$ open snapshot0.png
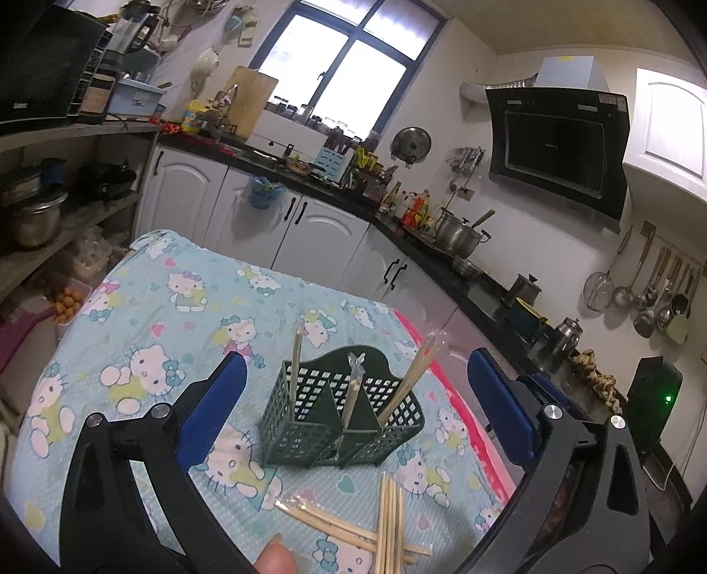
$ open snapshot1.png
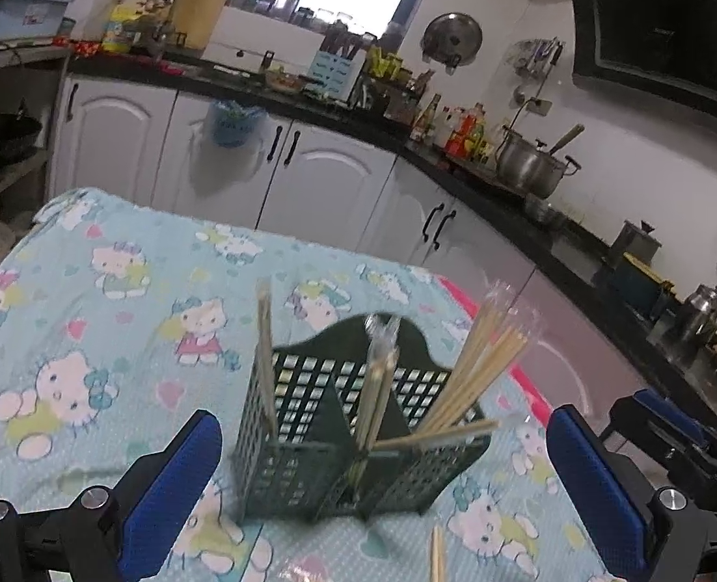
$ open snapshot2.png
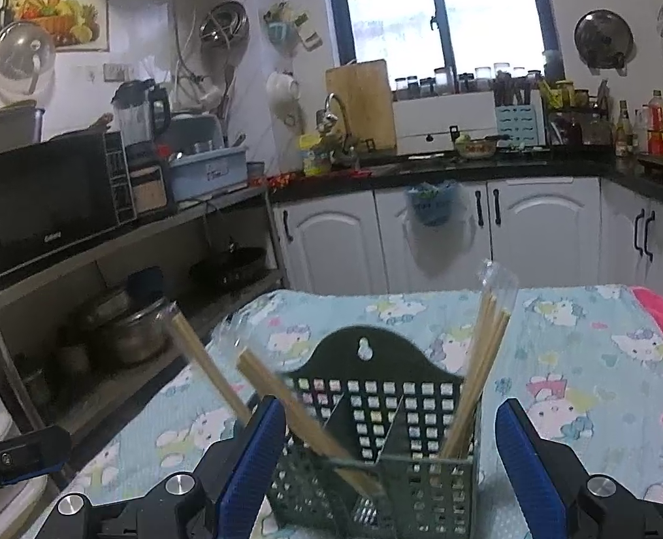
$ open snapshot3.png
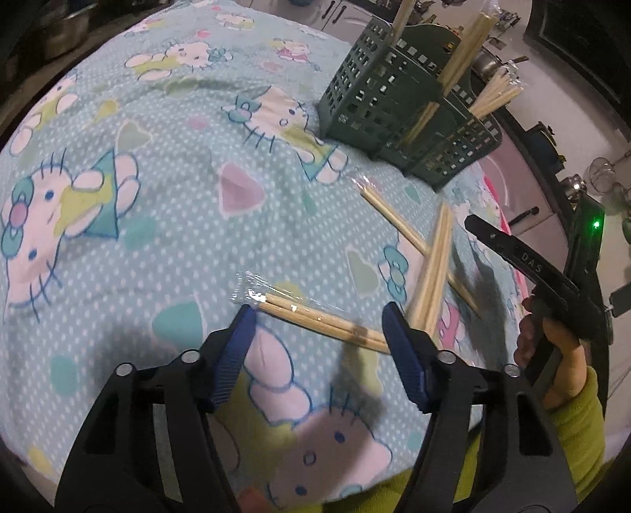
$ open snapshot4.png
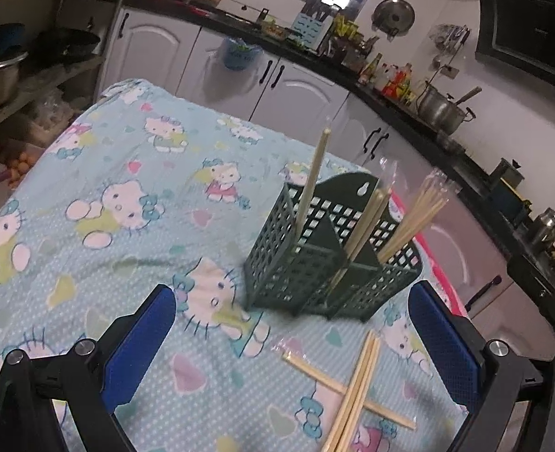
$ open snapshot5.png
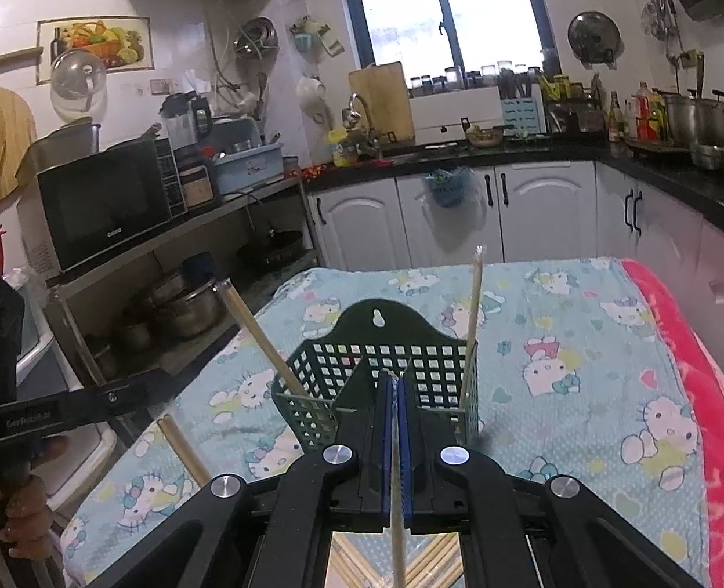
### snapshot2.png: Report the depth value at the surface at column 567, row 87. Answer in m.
1.41 m.

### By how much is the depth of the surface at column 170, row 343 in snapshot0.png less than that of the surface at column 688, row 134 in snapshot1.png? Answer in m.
0.55 m.

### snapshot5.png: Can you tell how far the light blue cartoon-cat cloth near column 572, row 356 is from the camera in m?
0.39 m.

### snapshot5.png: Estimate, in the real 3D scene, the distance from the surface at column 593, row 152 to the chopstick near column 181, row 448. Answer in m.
1.45 m.

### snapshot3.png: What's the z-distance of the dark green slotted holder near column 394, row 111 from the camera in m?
0.18 m.

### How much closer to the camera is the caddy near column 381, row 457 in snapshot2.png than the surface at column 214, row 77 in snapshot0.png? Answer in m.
1.01 m.

